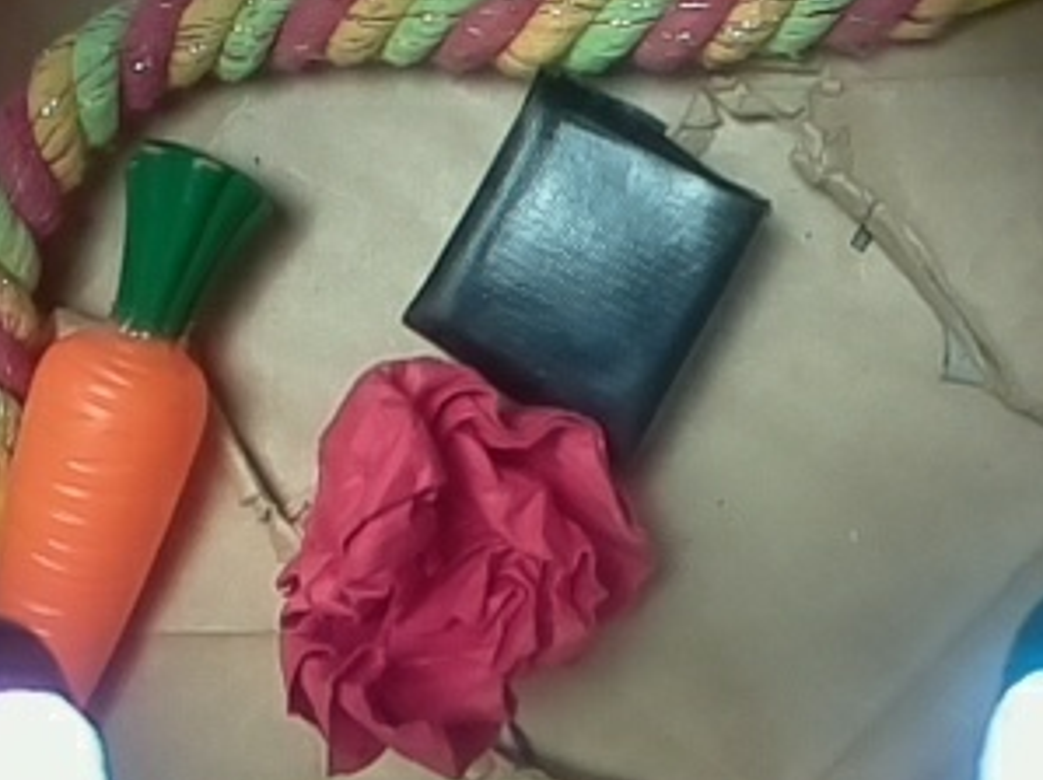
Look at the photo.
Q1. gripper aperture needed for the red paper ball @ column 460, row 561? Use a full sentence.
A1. The width across the red paper ball @ column 460, row 561 works out to 45 mm.

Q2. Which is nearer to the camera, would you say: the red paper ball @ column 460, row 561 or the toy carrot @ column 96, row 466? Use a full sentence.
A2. Between the red paper ball @ column 460, row 561 and the toy carrot @ column 96, row 466, the one closer to the camera is the red paper ball.

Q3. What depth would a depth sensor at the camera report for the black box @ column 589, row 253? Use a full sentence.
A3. The black box @ column 589, row 253 sits 178 mm from the camera.

